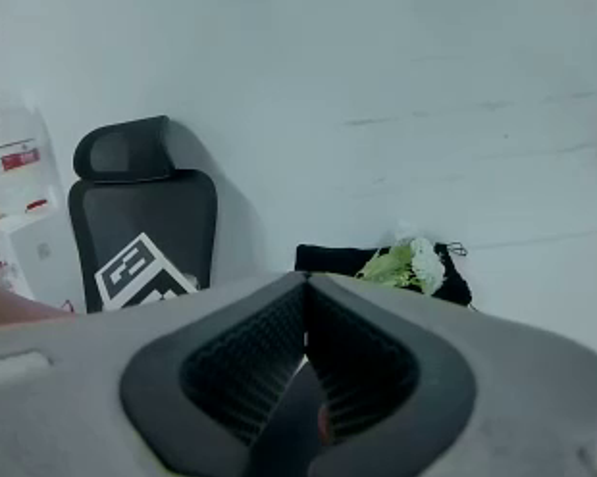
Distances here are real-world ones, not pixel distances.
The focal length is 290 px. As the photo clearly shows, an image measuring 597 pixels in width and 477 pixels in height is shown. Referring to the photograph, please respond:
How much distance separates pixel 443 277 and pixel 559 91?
1.405 feet

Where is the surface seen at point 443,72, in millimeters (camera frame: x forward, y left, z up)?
(454, -286, 303)

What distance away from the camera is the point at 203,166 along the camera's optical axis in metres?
0.75

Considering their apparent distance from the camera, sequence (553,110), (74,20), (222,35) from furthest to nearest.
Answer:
(74,20) > (222,35) > (553,110)

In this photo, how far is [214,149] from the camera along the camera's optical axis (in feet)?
2.34

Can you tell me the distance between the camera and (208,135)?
701mm

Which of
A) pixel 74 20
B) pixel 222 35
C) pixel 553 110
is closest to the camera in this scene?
pixel 553 110

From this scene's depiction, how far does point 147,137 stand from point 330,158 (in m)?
0.48

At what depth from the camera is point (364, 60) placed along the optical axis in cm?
49.1

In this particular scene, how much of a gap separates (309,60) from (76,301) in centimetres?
140.7

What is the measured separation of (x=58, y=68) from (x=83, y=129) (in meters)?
0.29

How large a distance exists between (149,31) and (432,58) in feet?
2.45

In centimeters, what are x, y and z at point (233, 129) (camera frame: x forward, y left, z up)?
(66.8, 16.2, 25.8)

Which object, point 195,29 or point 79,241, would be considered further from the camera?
point 79,241

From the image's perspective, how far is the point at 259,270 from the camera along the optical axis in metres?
0.85

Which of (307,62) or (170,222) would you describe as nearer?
(307,62)

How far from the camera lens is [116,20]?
632mm

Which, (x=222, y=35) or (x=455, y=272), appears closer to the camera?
(x=455, y=272)

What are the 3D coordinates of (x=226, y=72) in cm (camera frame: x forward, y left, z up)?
(60.1, 18.0, 38.4)

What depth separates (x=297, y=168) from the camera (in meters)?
0.66

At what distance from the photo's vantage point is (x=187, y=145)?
0.74 m

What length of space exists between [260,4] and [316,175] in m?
0.42

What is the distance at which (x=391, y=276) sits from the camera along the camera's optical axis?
0.53 meters
